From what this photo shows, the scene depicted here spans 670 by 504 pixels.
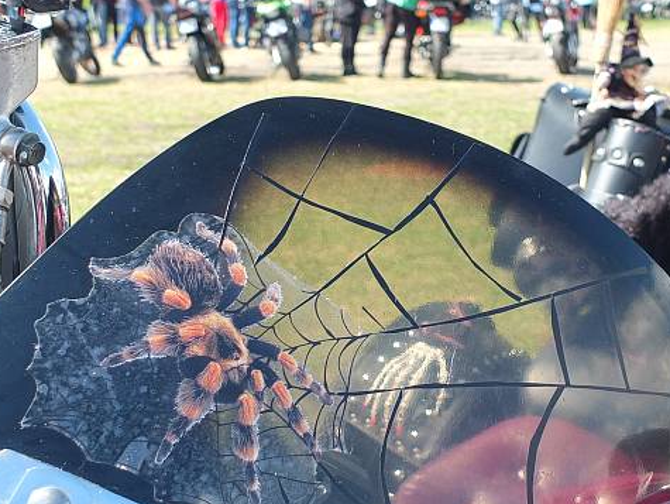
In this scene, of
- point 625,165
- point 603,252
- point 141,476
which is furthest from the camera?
point 625,165

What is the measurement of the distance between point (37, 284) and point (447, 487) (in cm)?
37

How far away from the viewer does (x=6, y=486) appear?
37.7 inches

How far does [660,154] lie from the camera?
151 inches

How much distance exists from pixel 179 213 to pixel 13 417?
24 cm

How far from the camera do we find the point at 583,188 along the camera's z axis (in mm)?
4005

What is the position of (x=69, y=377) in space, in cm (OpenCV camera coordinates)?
(-21, 10, 103)

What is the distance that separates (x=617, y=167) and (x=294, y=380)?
2902 millimetres

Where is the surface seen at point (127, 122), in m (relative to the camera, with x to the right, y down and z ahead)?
(-1.88, -1.18, 11.93)

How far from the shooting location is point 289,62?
51.1 ft

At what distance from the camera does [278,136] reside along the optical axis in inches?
47.1

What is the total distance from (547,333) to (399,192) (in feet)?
0.60

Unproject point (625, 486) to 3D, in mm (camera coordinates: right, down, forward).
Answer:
(252, 203, 1119)

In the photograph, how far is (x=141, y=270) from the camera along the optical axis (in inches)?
43.5

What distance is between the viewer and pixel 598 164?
3.93 m

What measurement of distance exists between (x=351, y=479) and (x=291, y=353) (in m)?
0.12

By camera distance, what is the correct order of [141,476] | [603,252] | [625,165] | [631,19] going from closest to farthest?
[141,476], [603,252], [625,165], [631,19]

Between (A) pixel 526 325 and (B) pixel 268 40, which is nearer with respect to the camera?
(A) pixel 526 325

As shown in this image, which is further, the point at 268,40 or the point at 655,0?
the point at 655,0

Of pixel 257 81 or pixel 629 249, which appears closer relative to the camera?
pixel 629 249

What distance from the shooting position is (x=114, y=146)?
10.4 m

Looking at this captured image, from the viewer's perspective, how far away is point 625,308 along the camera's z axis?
1.18m

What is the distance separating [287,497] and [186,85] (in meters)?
14.7
